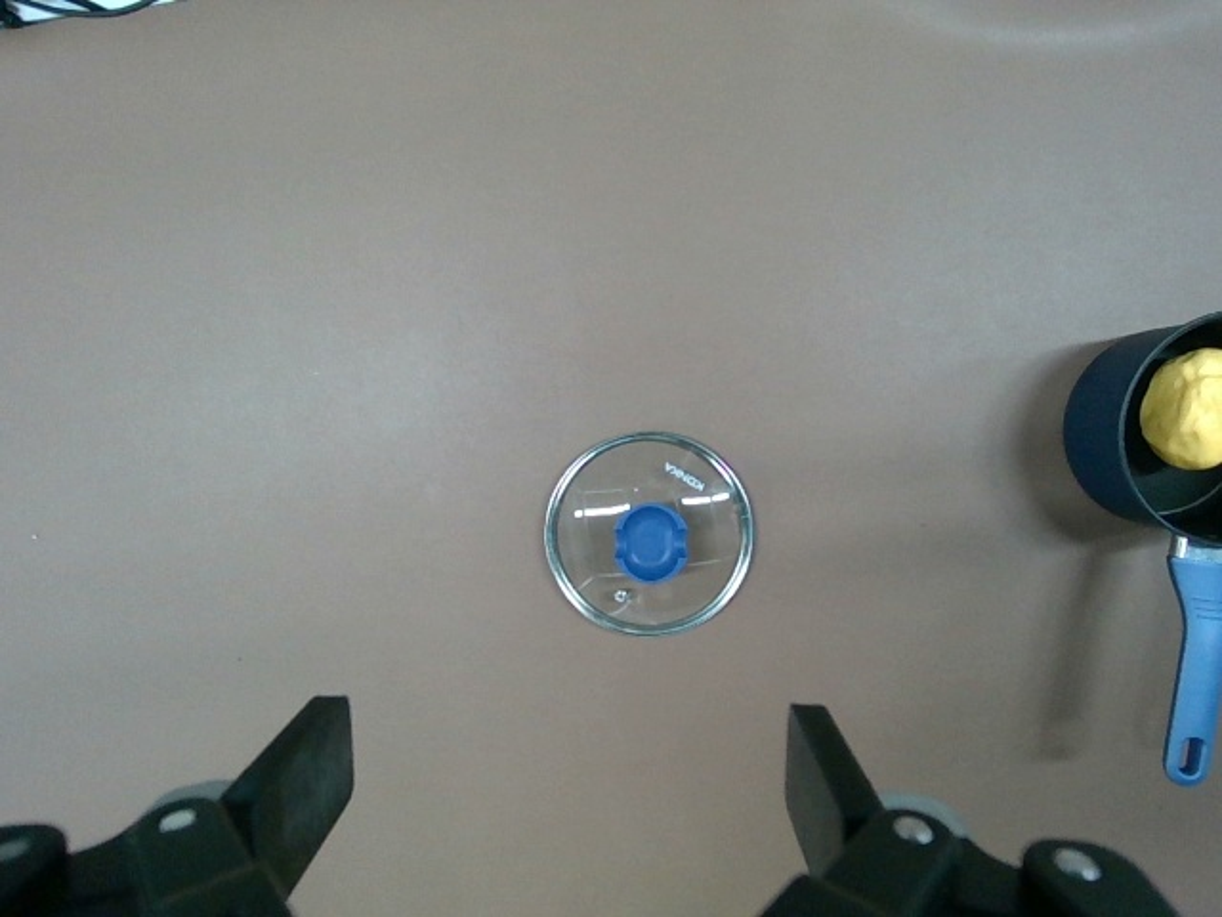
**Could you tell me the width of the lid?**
Roughly 6.9 inches.

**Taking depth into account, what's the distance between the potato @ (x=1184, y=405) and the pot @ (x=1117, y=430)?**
Roughly 1.8 inches.

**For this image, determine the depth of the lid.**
Roughly 22.6 inches.

